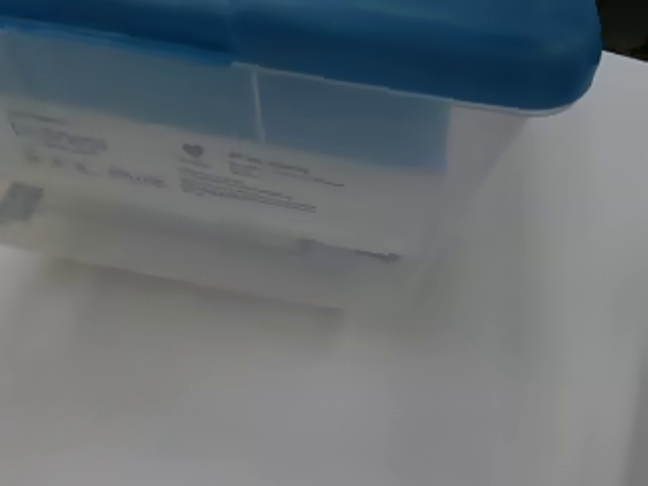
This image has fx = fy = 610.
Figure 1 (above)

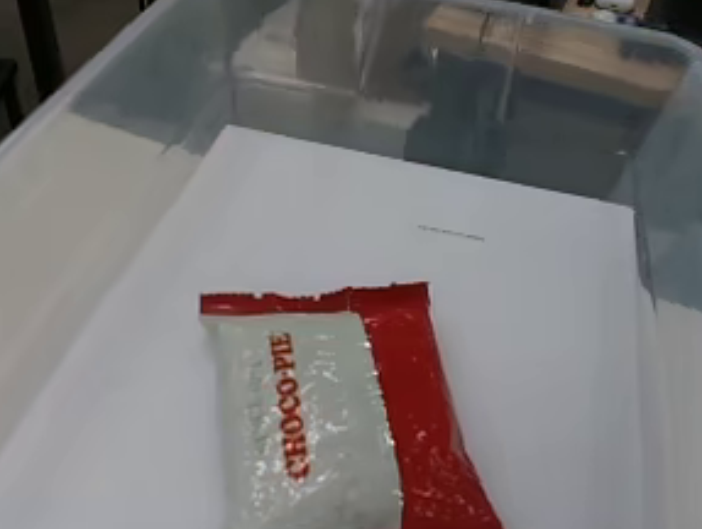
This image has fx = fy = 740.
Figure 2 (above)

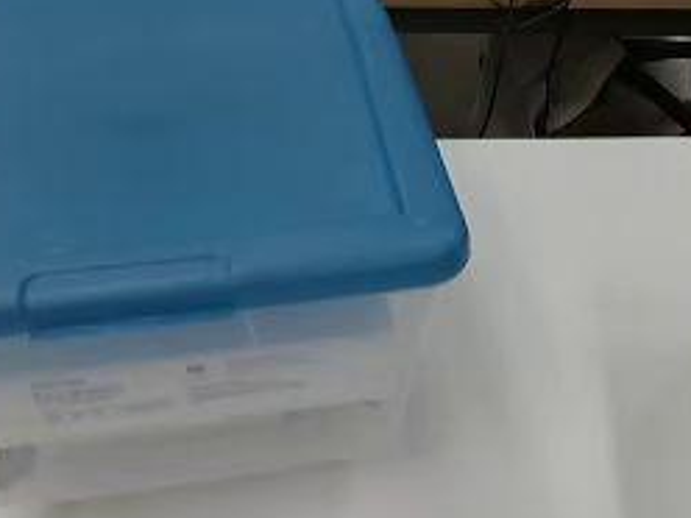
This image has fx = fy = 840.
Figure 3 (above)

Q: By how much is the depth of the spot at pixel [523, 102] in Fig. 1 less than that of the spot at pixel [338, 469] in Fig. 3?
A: 0.316m
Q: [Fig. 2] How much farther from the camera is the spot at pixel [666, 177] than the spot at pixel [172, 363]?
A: 0.074m
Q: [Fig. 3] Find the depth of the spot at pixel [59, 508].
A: 0.479m
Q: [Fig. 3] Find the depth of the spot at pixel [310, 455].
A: 0.471m
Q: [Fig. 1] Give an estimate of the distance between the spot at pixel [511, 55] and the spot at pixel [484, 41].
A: 0.008m
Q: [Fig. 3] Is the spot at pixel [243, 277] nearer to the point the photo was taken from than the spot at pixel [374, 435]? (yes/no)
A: yes
